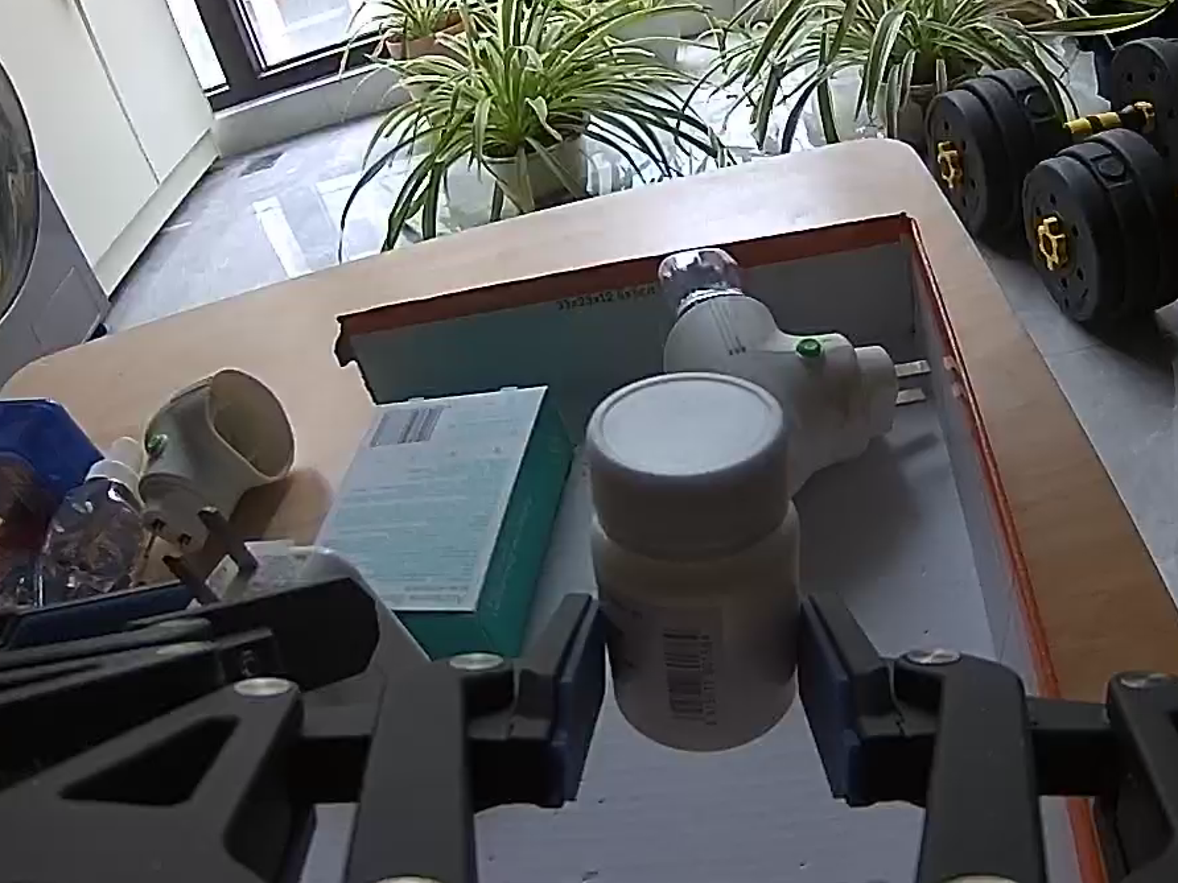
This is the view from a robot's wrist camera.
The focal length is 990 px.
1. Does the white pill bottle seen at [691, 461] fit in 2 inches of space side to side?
yes
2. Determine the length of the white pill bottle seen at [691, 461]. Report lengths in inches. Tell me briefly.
around 2.1 inches
